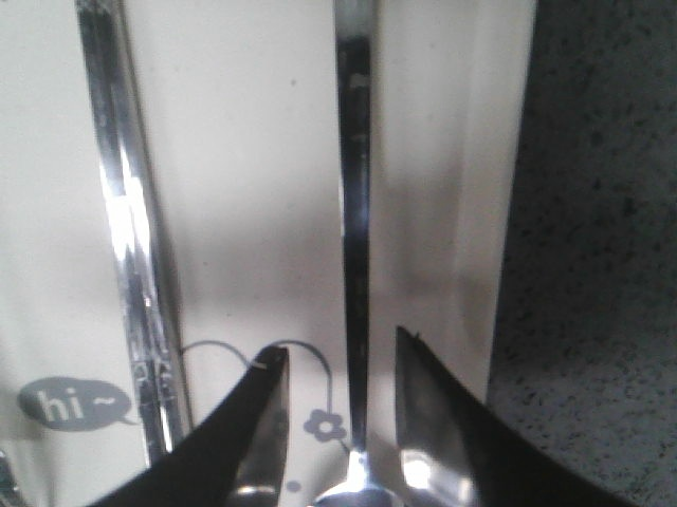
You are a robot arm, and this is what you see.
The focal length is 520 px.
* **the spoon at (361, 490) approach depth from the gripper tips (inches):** 0.7
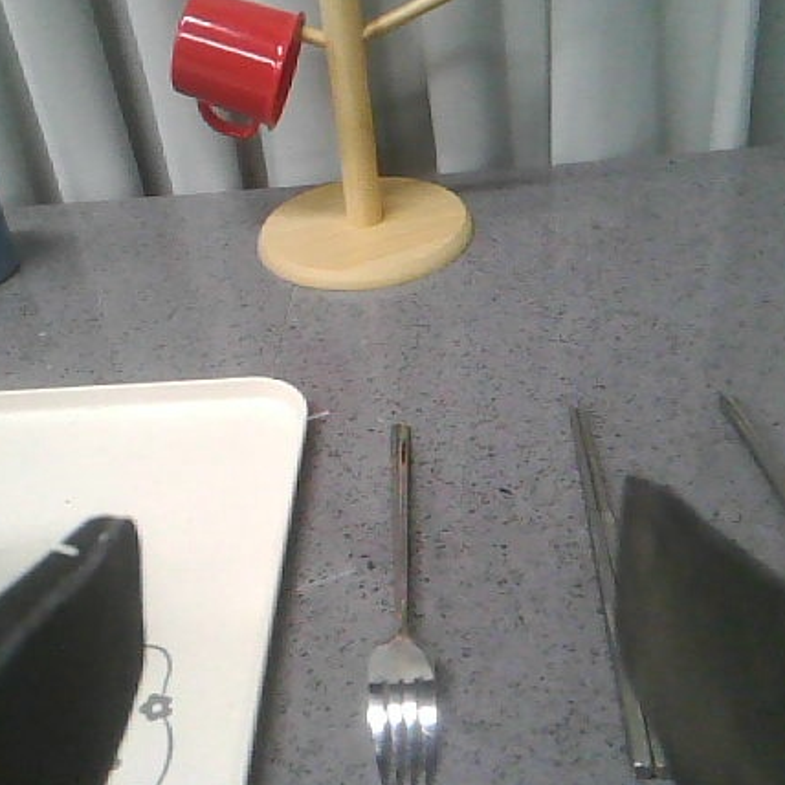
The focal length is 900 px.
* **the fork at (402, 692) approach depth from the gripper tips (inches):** 6.4
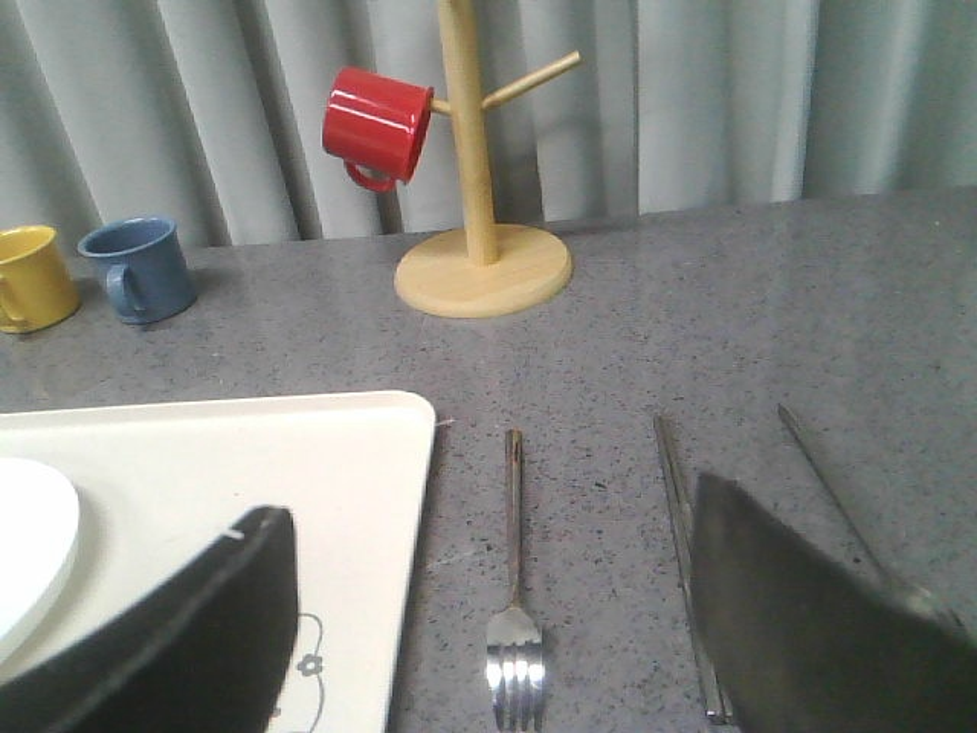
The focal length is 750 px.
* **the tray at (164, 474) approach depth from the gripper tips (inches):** 11.7
